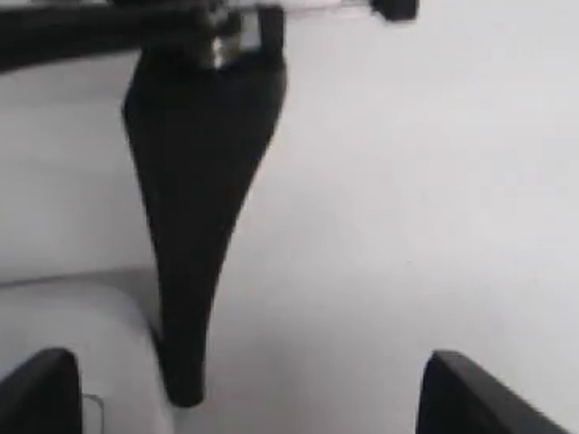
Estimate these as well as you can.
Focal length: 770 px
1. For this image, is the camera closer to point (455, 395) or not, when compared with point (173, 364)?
yep
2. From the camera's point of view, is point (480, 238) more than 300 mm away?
nope
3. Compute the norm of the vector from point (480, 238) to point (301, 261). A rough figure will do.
Approximately 43 mm.
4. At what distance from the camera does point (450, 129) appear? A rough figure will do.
Maybe 200 mm.
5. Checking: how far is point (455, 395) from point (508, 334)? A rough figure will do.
approx 78 mm
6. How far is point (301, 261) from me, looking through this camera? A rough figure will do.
Somewhere near 184 mm.
